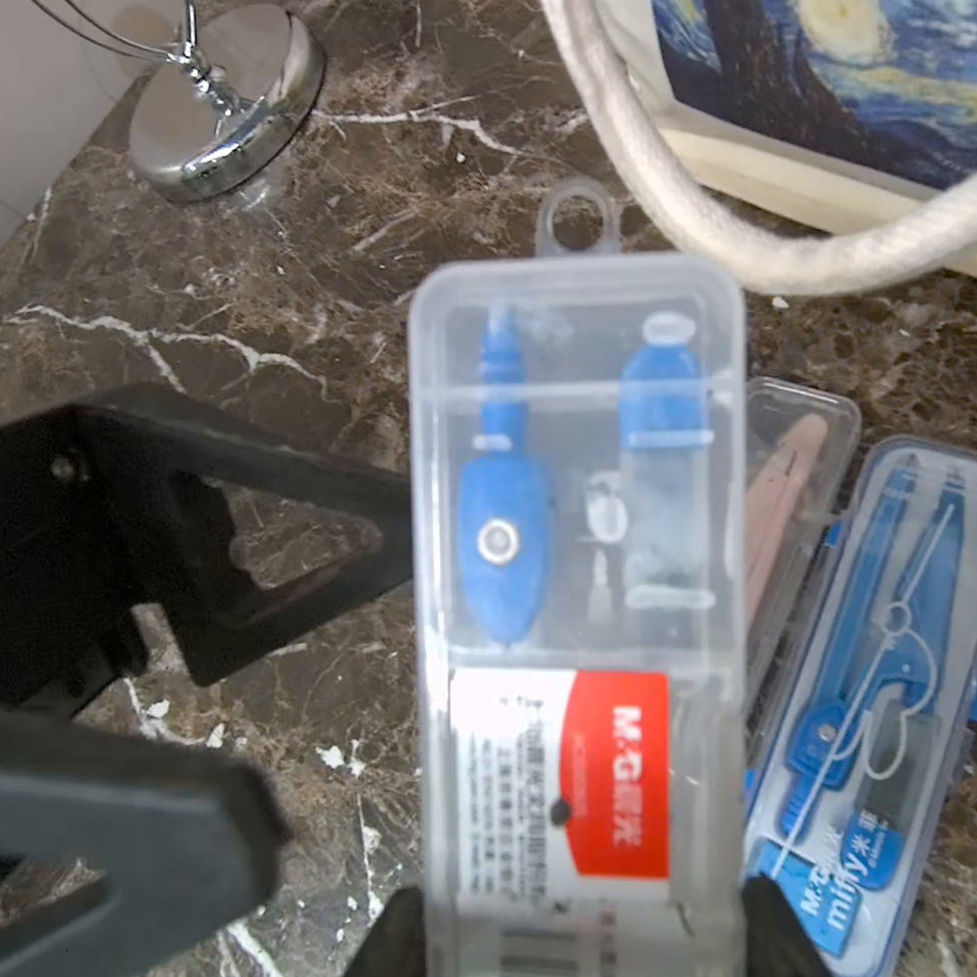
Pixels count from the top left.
Operator: Where is the red label left-right relative to the gripper fingers, and how far, in cm? Tell me briefly.
Robot: 0.4 centimeters right to line up with the red label.
Operator: How far above or below the gripper's pointing line is the red label in the wrist camera image, in cm? Tell me briefly.
Robot: Offset is 2.7 centimeters up.
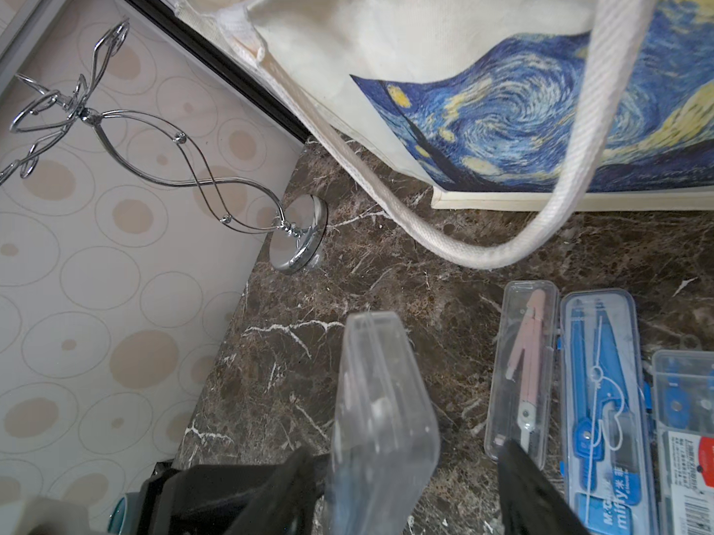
Operator: Where is the blue case at (605, 425) left-right relative to the gripper fingers, and how far, in cm? Reply in plain English.
Robot: 13.3 centimeters right to line up with the blue case at (605, 425).
Operator: How far above or below the gripper's pointing line is the canvas bag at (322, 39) in the wrist camera image, in cm? Tell me briefly.
Robot: Offset is 11.5 centimeters up.
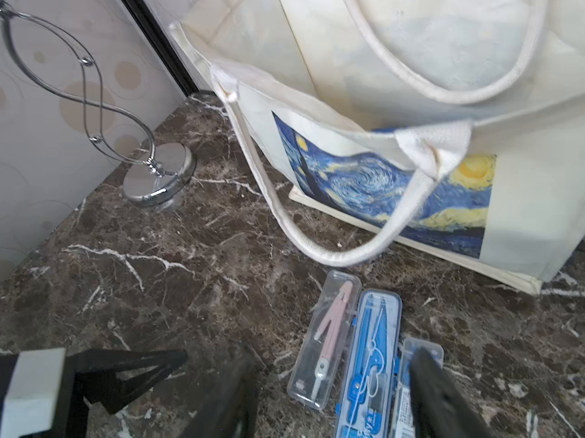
Operator: Where is the canvas bag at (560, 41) left-right relative to the gripper fingers, and how far, in cm? Tell me briefly.
Robot: 19.1 centimeters right to line up with the canvas bag.
Operator: How far above or below the gripper's pointing line is the blue case at (367, 385) in the wrist camera image, in cm? Tell me briefly.
Robot: Offset is 21.4 centimeters down.
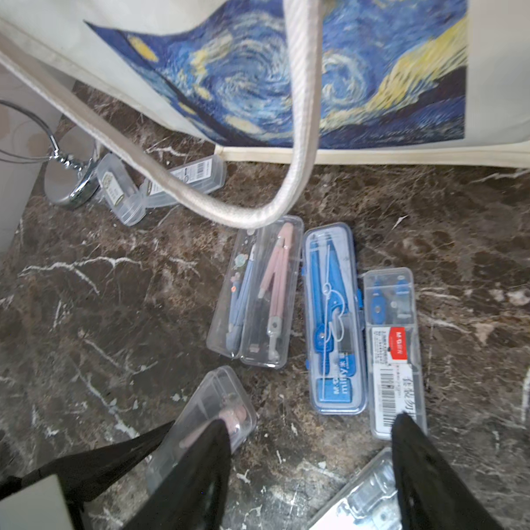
Operator: Where is the red label left-right relative to the gripper fingers, and how far, in cm? Tell me briefly.
Robot: 6.9 centimeters right to line up with the red label.
